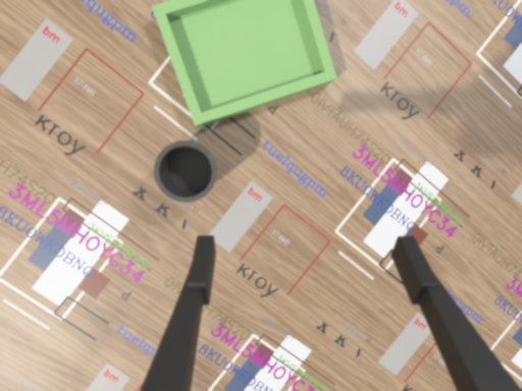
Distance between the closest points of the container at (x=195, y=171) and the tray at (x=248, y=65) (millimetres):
11
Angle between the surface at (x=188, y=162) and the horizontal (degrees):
0
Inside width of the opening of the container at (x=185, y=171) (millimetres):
30
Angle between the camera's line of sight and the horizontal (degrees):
81
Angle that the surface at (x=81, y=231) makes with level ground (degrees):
0
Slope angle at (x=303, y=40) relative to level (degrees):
1
